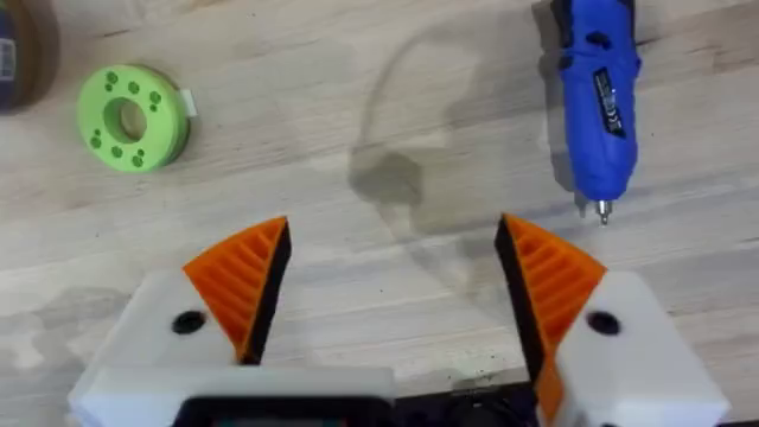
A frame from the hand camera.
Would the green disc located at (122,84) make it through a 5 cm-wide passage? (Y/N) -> N
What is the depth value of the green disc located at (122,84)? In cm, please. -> 35.1 cm
